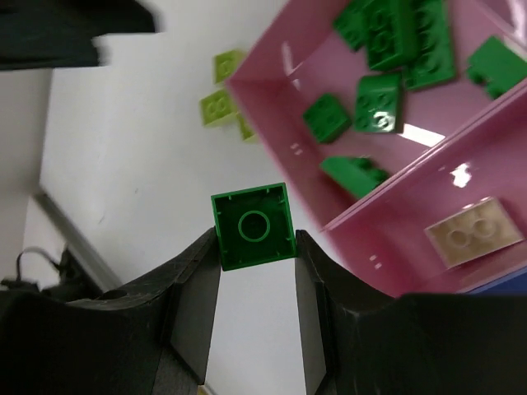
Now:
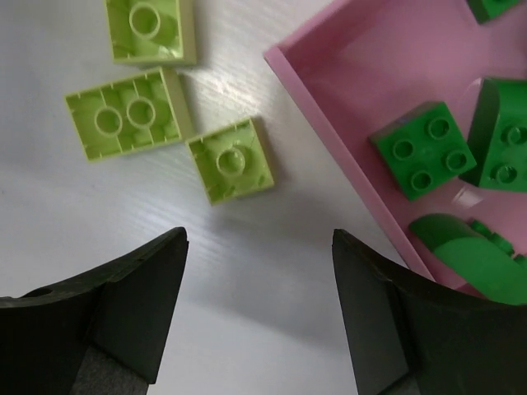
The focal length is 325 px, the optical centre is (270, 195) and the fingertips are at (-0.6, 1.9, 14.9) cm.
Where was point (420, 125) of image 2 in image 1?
[316, 104]
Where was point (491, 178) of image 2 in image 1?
[357, 126]
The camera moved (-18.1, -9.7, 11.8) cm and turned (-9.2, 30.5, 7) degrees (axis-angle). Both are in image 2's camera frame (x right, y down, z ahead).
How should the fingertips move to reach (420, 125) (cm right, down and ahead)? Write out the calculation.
Match in image 1: (316, 104)
Lens distortion: small
With the camera's turn undone = (316, 104) rotated by (9.2, -30.5, -7) degrees = (115, 39)
Shift in x = 115 - 420 = -305 px
Pixels from centre = 115 - 270 = -155 px
Depth = (focal length × move right - pixels from centre × move ahead) / shift = (325 × (-18.1) - (-155) × 11.8) / (-305) = (-5882.5 - (-1829)) / (-305) = -4053.5 / (-305) = 13.3 cm
Right of the camera = (x - centre x) × depth / focal length = (420 - 270) × 13.3 / 325 = 6.1 cm
Down from the camera = (y - centre y) × depth / focal length = (125 - 195) × 13.3 / 325 = -2.9 cm
From the fingertips = (right, down, depth) - fingertips = (6.1, -2.9, 13.3) - (-0.6, 1.9, 14.9) = (6.7, -4.8, -1.6) cm
Between the fingers? no
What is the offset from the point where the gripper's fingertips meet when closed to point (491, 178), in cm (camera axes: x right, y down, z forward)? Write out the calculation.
Match in image 1: (357, 126)
Lens distortion: small
With the camera's turn undone = (357, 126) rotated by (9.2, -30.5, -7) degrees = (166, 67)
Shift in x = 166 - 491 = -325 px
Pixels from centre = 166 - 270 = -104 px
Depth = (focal length × move right - pixels from centre × move ahead) / shift = (325 × (-18.1) - (-104) × 11.8) / (-325) = (-5882.5 - (-1227.2)) / (-325) = -4655.3 / (-325) = 14.3 cm
Right of the camera ≈ 9.9 cm
Down from the camera ≈ -0.8 cm
From the fingertips = (right, down, depth) - fingertips = (9.9, -0.8, 14.3) - (-0.6, 1.9, 14.9) = (10.5, -2.7, -0.6) cm
Between the fingers? no
